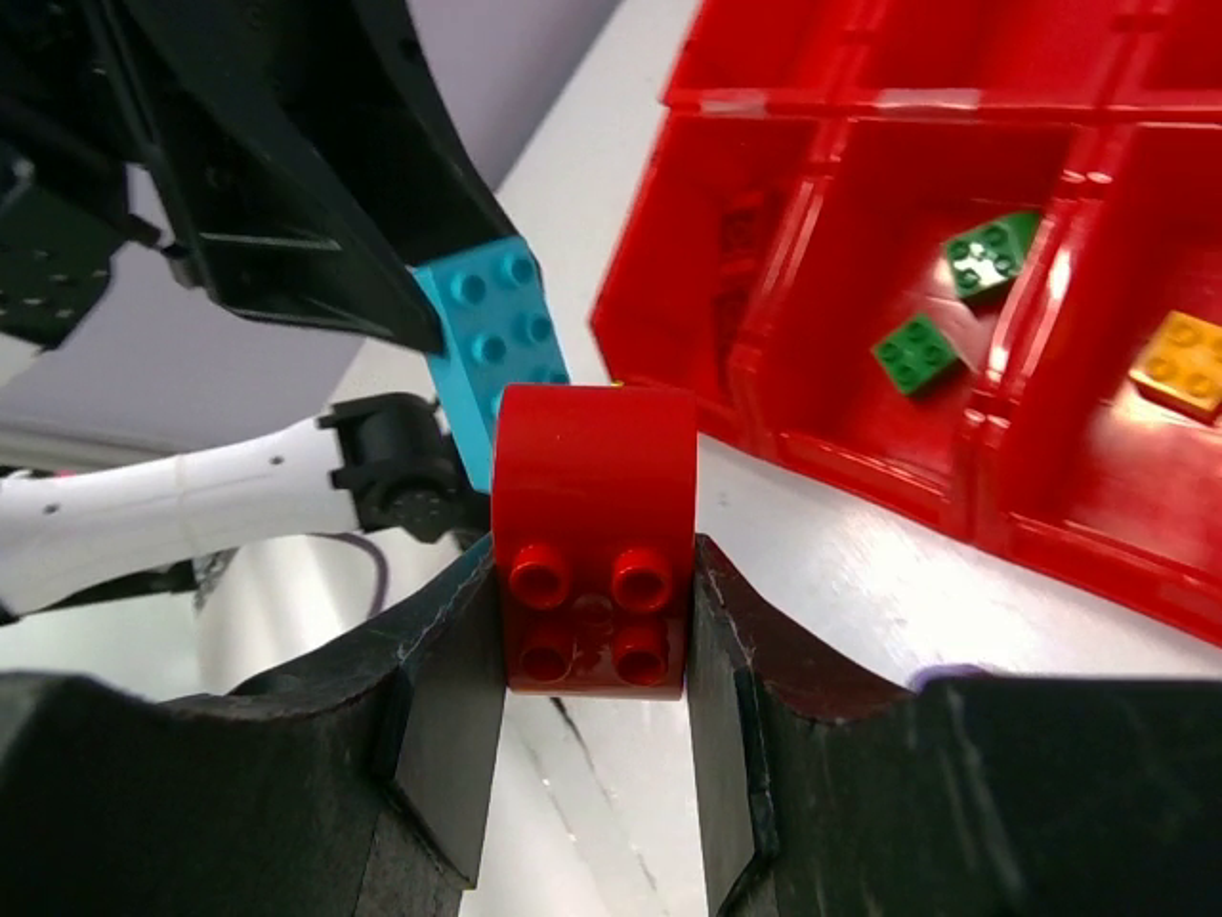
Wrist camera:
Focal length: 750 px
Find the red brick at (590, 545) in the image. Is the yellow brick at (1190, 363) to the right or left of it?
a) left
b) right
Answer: b) right
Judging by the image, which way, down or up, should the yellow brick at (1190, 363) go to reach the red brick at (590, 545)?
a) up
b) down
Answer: b) down
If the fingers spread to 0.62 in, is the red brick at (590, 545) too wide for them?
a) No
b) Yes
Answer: b) Yes
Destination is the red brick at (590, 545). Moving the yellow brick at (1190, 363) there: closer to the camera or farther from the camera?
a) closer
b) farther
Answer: a) closer
